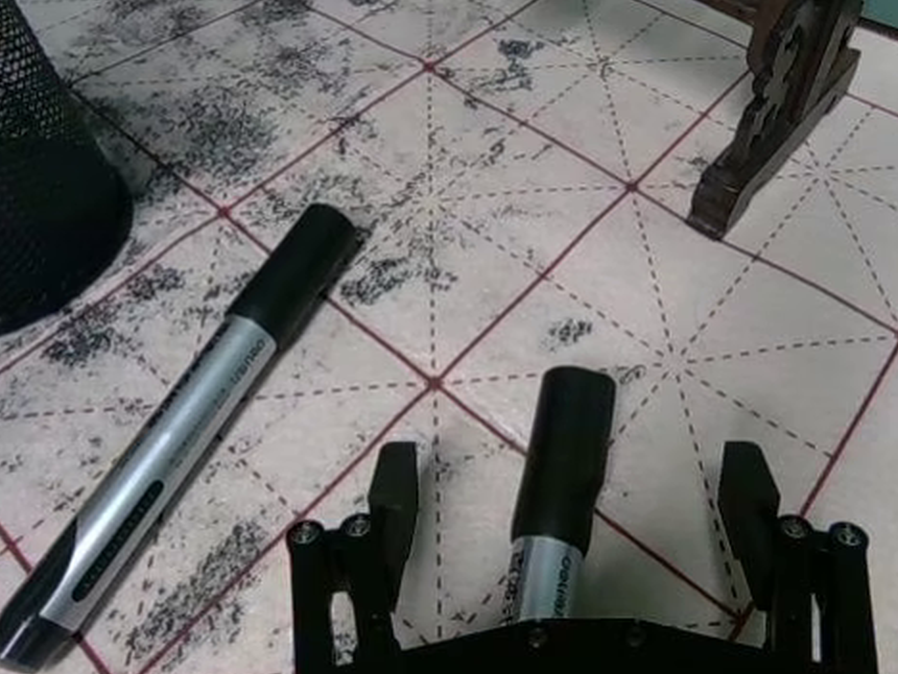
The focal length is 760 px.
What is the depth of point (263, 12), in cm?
33.3
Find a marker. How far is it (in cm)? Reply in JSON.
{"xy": [50, 605], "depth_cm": 16.6}
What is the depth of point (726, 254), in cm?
24.8
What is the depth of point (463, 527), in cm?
19.1
